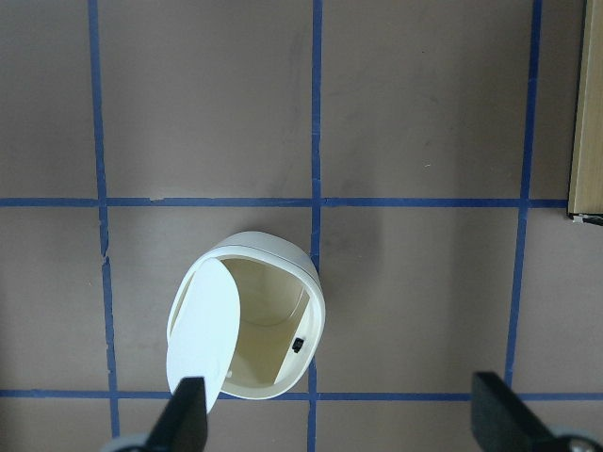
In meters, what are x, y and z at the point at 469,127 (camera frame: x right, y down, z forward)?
(0.177, -0.104, 0.475)

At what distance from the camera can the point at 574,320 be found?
50.8 cm

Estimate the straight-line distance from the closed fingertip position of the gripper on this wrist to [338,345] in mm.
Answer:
366

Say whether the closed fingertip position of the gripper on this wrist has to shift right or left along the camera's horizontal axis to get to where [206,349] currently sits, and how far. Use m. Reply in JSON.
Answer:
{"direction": "left", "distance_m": 0.083}

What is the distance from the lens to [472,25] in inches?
18.04

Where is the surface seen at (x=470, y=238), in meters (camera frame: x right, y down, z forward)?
(0.186, 0.018, 0.494)

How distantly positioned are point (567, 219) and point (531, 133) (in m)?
0.107

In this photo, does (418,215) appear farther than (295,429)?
No

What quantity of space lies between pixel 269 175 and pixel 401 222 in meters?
0.157

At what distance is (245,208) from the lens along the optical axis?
19.31 inches

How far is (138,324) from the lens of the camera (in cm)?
51.5

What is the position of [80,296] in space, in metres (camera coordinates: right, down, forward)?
(-0.266, 0.086, 0.510)

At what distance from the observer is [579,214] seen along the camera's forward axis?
47.1 centimetres

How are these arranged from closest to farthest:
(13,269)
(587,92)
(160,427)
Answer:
1. (160,427)
2. (587,92)
3. (13,269)

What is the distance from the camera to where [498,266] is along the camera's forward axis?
1.637ft

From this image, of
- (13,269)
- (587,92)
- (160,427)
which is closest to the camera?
(160,427)

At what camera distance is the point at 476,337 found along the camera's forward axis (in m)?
0.513

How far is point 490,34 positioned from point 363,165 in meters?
0.191

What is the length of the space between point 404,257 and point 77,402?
1.419ft

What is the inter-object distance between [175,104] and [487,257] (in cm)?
38.8

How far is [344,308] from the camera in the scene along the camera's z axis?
508mm

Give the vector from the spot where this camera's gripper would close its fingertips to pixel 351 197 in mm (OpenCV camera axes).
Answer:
(39, -89, 328)

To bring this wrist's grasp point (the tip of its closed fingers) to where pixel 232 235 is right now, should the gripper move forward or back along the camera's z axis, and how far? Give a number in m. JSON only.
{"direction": "forward", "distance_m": 0.294}

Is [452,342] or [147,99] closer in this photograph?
[147,99]

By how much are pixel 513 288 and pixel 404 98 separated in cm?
25.1

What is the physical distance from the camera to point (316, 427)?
1.746 feet
